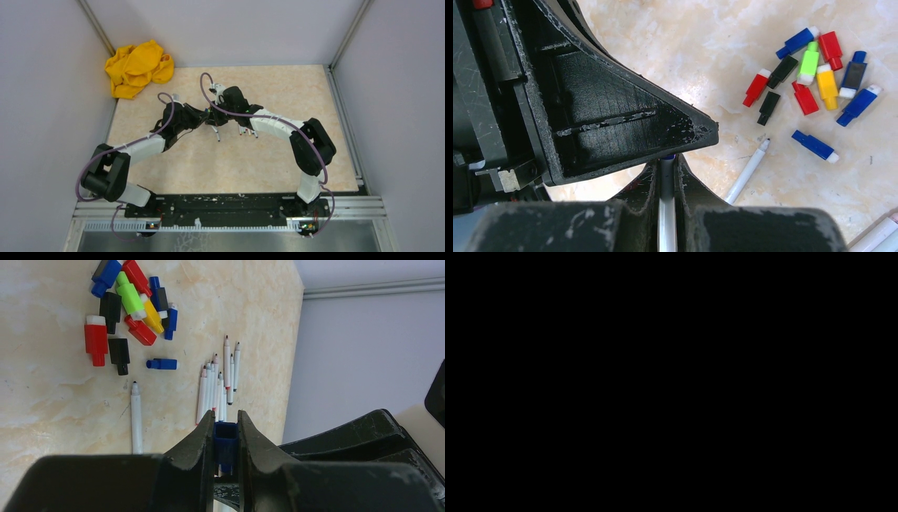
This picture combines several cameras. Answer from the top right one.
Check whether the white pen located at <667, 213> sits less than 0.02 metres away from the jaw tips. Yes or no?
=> no
